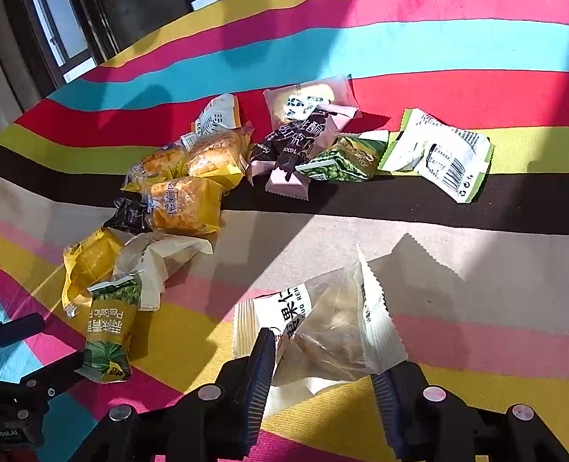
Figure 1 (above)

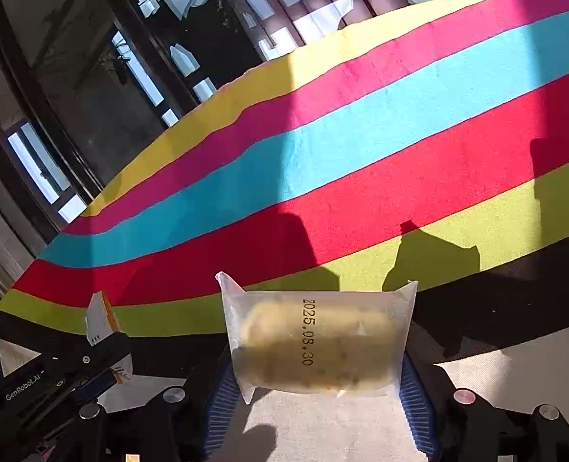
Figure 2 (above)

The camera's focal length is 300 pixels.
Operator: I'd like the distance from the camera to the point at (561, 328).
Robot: 87 millimeters
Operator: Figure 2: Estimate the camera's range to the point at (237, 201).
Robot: 294 millimeters
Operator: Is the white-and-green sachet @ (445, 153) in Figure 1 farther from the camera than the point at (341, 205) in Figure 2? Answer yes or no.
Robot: no
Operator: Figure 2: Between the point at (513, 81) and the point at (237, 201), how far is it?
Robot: 265 millimeters
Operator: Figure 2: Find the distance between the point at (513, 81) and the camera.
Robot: 152 millimeters
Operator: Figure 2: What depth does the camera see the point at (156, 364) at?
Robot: 255 millimeters
